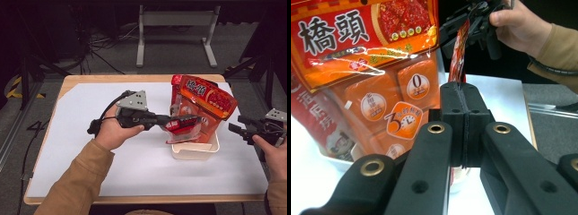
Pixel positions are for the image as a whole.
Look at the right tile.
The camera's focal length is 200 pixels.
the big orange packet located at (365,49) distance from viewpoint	9 in
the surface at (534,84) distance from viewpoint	60 in
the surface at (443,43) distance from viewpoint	15 in
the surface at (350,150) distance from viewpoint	12 in
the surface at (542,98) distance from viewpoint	55 in
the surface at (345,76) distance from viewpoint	9 in
